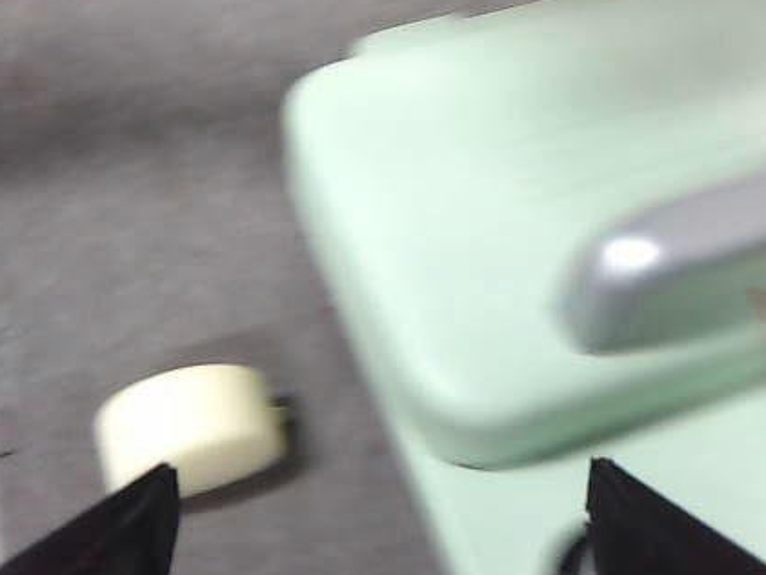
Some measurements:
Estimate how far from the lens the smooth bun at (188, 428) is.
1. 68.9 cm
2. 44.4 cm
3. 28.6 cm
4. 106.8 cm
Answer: 3. 28.6 cm
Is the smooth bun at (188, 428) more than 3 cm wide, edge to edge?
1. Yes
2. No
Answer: 1. Yes
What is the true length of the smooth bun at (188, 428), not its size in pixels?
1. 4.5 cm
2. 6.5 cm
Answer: 2. 6.5 cm
